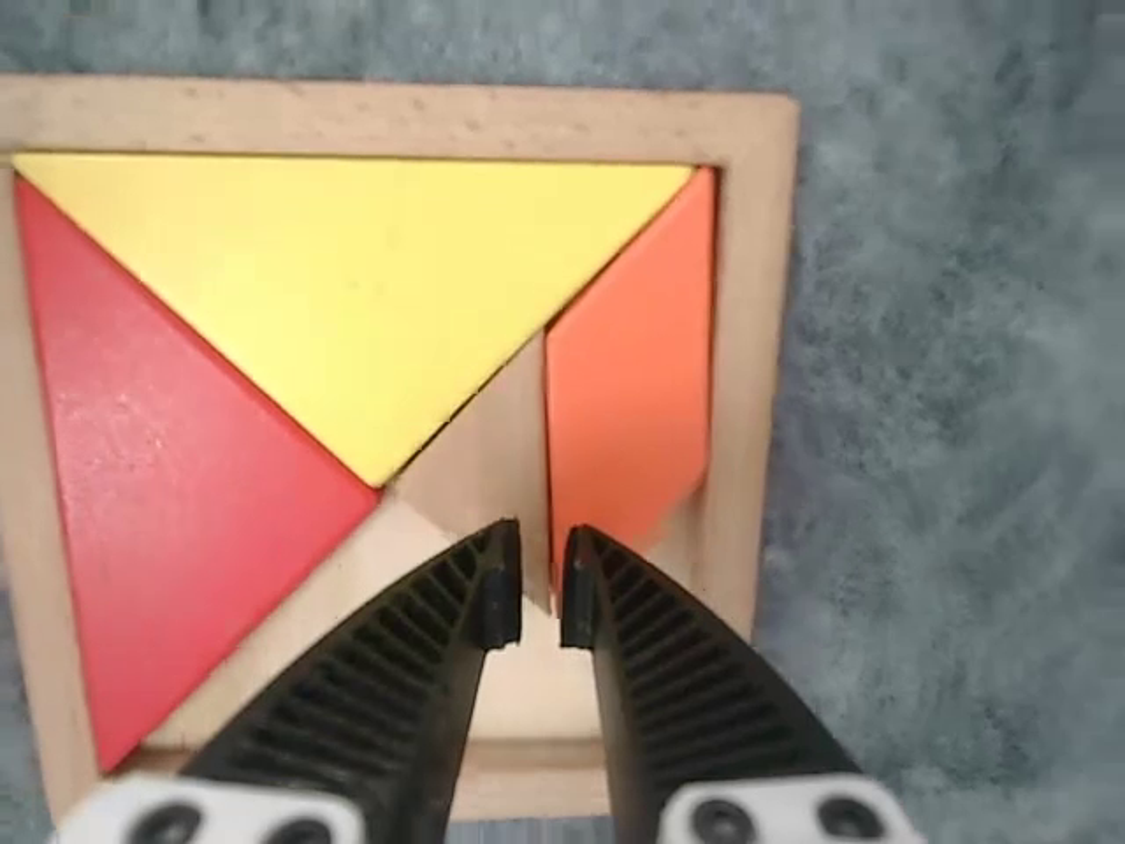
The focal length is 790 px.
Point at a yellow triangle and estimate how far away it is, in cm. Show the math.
Pixel: (370, 289)
Edges: (346, 464), (352, 158)
Size in pixels = sqrt((352 - 346)**2 + (464 - 158)**2) = 306 px
Physical size ~ 4.5 cm
Distance from the camera = focal length * physical size / size in pixels = 790 * 4.5 / 306 = 11.6 cm
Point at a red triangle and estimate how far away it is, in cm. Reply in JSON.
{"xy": [204, 505], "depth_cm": 12.5}
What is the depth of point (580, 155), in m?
0.115
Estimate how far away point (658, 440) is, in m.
0.127
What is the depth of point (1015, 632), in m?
0.149
